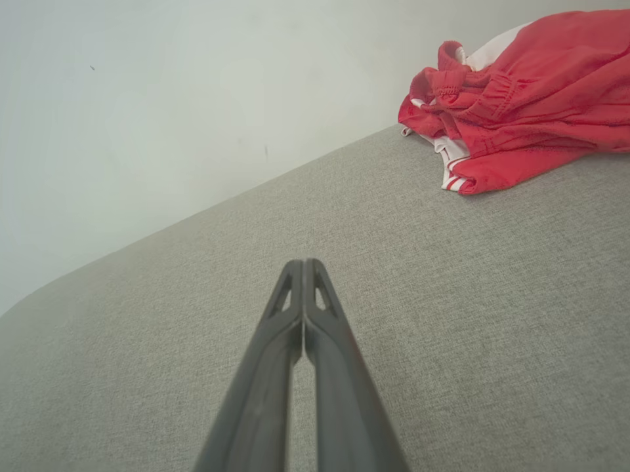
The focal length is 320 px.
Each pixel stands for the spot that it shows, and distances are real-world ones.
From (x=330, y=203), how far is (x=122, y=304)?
0.24 metres

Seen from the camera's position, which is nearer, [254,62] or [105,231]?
[254,62]

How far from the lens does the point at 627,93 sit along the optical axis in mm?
200

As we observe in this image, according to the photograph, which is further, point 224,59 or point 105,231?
point 105,231

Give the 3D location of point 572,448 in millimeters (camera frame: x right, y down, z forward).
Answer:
(101, 83, 114)

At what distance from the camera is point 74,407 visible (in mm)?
242

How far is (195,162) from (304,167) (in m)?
0.28

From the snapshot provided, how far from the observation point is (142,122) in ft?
1.90

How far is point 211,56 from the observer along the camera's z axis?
52.8 cm

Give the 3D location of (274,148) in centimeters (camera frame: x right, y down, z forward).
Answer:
(-7.3, -16.1, 60.5)

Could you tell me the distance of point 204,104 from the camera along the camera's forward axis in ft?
1.85

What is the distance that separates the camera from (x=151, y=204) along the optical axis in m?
0.66

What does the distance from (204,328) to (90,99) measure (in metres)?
0.53

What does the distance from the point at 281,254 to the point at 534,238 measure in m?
0.18

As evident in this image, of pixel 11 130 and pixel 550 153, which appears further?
pixel 11 130

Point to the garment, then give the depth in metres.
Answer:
(558, 98), 0.210 metres

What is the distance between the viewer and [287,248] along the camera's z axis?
0.28 metres

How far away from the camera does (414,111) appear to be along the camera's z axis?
13.26 inches
